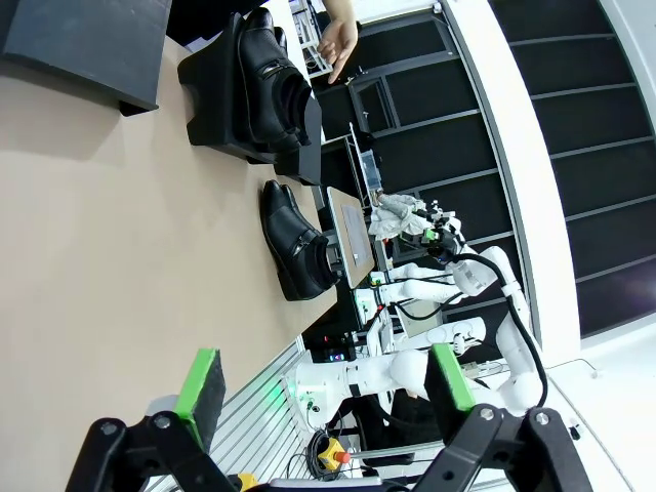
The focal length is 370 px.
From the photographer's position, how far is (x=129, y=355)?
1.118ft

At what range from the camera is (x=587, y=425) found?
2638 millimetres

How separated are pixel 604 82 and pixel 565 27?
99.3cm

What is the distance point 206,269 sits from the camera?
53.2cm

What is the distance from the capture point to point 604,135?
12.796 feet

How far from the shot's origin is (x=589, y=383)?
3.314 m

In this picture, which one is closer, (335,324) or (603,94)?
(335,324)

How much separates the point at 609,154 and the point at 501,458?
5.538m

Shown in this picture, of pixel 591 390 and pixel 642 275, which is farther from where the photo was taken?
pixel 642 275

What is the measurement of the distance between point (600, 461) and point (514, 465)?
3.382 m

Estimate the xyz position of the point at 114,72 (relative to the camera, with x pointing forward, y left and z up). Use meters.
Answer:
(0.299, 0.213, 0.180)

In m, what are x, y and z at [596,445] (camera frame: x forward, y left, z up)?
(2.306, -2.347, -1.690)

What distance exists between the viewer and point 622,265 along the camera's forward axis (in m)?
3.943

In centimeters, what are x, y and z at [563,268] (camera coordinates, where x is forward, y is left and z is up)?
(417.5, -308.2, -21.3)

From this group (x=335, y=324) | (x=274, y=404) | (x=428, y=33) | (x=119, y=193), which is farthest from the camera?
(x=428, y=33)

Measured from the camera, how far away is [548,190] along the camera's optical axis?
13.739 feet

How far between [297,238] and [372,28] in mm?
5470

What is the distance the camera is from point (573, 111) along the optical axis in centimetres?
401.3

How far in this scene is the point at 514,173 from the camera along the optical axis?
169.55 inches

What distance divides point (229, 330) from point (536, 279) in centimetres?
469.9

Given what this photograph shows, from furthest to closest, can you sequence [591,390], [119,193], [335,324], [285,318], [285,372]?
1. [591,390]
2. [335,324]
3. [285,372]
4. [285,318]
5. [119,193]

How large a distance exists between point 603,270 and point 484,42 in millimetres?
3526

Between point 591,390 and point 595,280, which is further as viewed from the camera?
point 595,280
